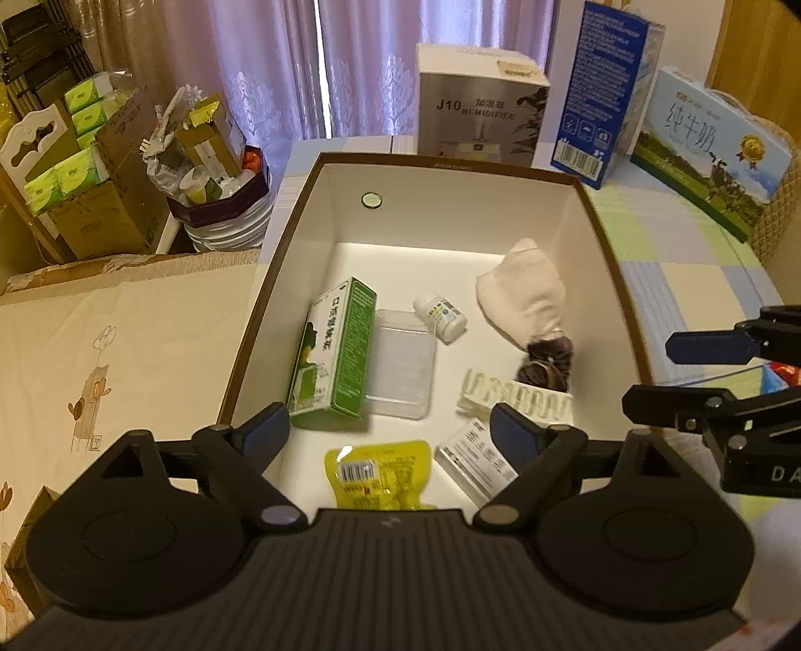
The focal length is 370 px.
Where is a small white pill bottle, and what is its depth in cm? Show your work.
Location: (440, 316)
Edge pixels: (420, 297), (459, 336)
Span in pixels = sqrt((459 - 420)^2 + (336 - 297)^2) = 55 px
Real span ≈ 4.9 cm
Depth = focal length * real span / span in pixels = 370 * 4.9 / 55 = 33.0 cm
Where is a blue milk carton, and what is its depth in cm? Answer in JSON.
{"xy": [606, 90], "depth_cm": 36.5}
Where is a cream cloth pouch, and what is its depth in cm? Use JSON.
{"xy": [523, 291], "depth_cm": 31.9}
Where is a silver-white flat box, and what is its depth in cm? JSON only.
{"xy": [475, 463], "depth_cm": 24.4}
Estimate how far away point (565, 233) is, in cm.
32.9
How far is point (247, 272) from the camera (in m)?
0.756
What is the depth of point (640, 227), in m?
0.436
